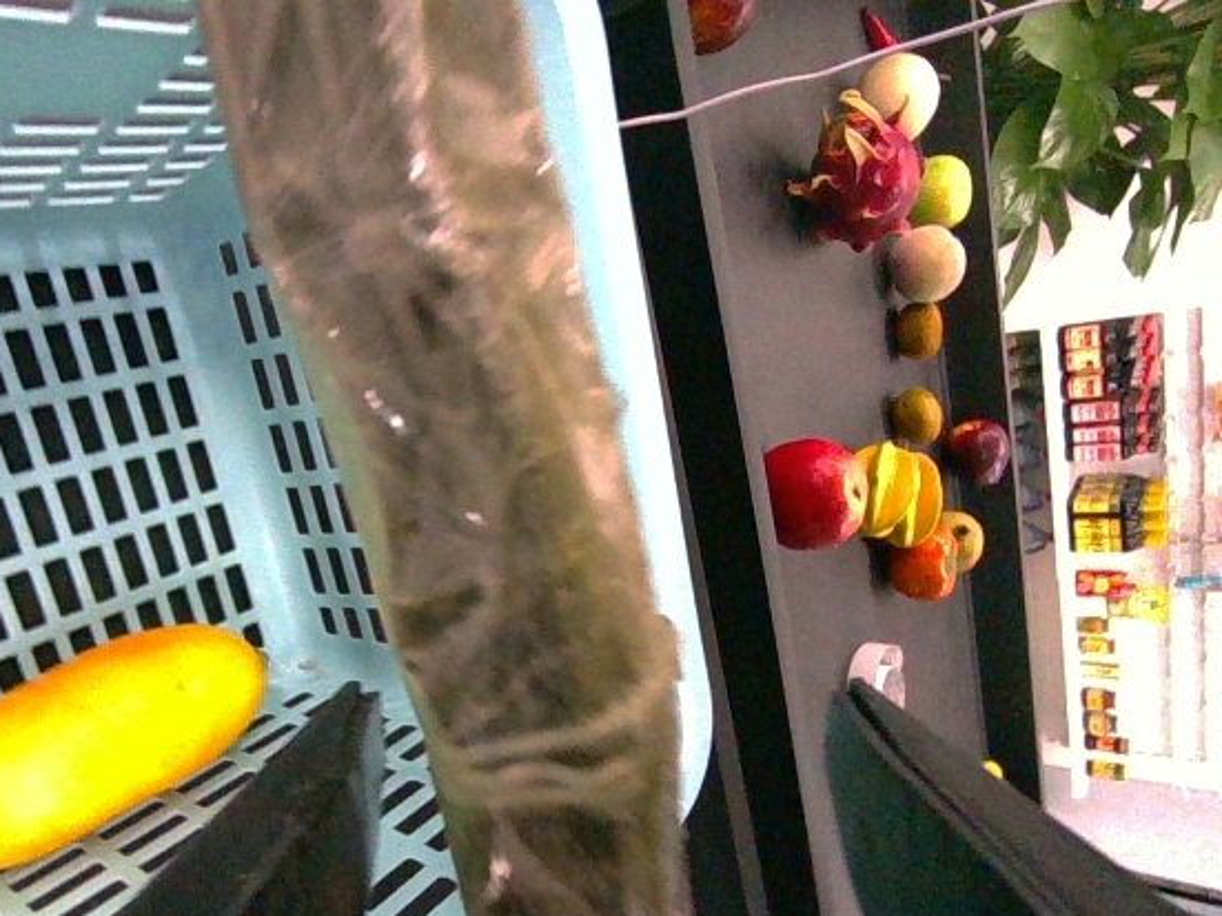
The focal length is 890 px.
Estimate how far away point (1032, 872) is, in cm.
6.9
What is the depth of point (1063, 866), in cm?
7.0
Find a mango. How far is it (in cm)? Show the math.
Location: (80, 744)
Endpoints: (38, 676), (119, 819)
Size in the image = sqrt((119 - 38)^2 + (819 - 676)^2) = 164 px
True size ≈ 5.6 cm
Distance = focal length * true size / size in the image = 890 * 5.6 / 164 = 30.4 cm
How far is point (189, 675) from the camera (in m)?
0.32
